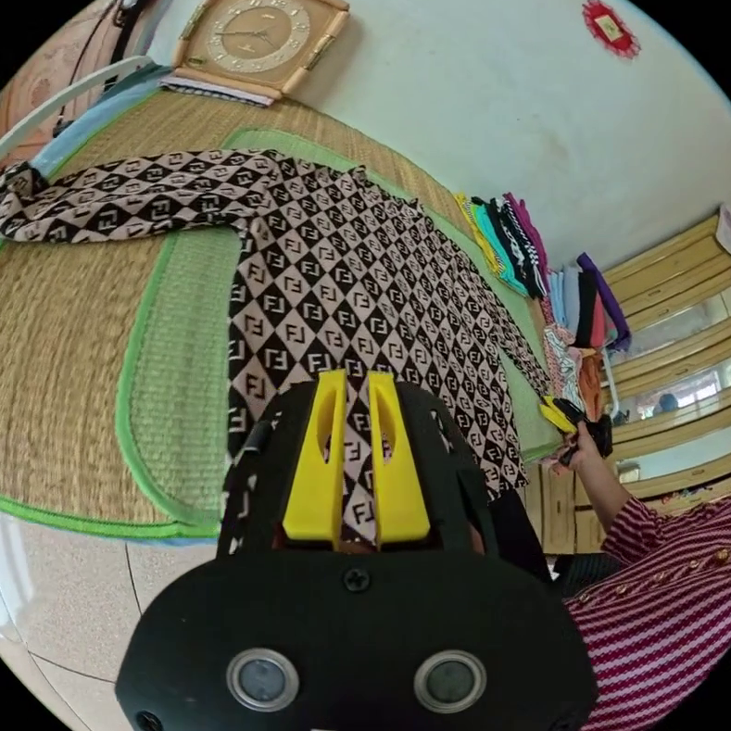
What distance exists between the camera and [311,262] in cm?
33.6

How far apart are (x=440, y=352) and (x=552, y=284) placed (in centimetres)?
111.4

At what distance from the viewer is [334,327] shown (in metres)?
0.317

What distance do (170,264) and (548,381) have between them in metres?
1.019

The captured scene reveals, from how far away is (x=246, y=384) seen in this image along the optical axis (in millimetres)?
218

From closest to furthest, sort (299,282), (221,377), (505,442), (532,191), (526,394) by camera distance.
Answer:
(221,377) → (299,282) → (505,442) → (526,394) → (532,191)

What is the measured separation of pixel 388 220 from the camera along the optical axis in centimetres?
49.6

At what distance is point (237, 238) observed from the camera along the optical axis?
285mm

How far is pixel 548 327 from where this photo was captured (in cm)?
102.2

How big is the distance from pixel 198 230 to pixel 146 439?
9.66 inches

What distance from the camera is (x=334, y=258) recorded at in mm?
363

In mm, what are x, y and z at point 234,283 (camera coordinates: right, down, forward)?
(-139, -90, 253)

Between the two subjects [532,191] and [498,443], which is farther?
[532,191]

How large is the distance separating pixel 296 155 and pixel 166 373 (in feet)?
1.629

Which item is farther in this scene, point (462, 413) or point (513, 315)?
point (513, 315)

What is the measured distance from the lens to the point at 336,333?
0.314 m

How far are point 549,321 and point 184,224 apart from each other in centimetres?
137.2

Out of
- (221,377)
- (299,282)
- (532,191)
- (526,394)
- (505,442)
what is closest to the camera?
(221,377)

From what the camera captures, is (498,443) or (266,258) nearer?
(266,258)

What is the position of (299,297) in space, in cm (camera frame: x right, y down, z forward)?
(-7.8, -8.2, 30.4)

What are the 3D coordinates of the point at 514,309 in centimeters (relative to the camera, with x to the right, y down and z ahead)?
(51.8, -20.0, 81.8)

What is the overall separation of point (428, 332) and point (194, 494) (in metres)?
0.398

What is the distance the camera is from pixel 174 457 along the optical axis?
17.2cm
